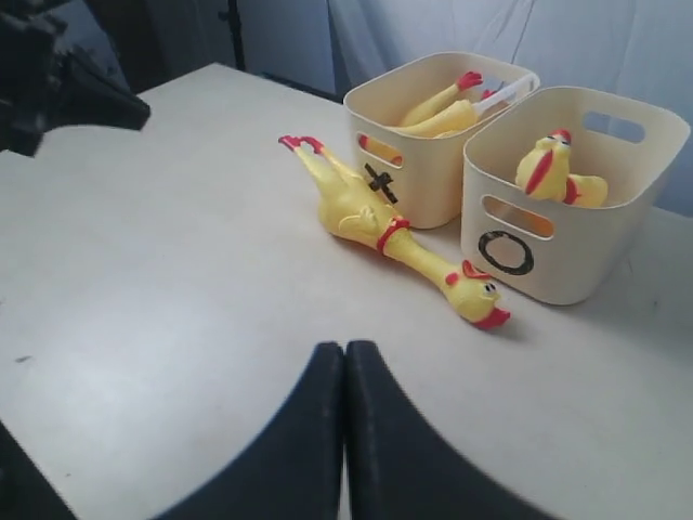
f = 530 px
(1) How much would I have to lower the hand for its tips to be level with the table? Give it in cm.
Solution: 34.3 centimetres
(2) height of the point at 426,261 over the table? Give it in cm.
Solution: 3.8 centimetres
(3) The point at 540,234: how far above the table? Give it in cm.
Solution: 8.5 centimetres
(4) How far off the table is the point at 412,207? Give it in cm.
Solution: 4.0 centimetres
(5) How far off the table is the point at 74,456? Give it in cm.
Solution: 0.0 centimetres
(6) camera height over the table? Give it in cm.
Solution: 44.4 centimetres
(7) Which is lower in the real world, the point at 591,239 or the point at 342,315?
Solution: the point at 342,315
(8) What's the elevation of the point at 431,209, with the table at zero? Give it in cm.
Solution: 3.8 centimetres
